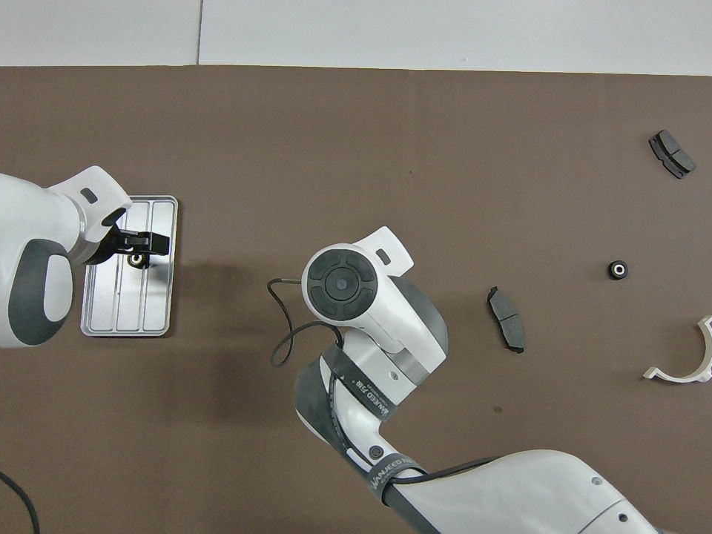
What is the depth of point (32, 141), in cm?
90.8
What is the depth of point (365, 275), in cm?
49.2
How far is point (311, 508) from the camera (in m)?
0.824
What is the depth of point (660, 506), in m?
0.826
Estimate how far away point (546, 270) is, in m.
0.886
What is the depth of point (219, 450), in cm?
83.2
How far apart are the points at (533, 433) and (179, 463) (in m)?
0.582
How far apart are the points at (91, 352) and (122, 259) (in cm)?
16.3
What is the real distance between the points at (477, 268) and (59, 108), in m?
0.809
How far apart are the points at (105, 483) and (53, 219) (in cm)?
49.5
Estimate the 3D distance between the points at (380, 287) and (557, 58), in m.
0.676
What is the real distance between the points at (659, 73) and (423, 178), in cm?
48.0
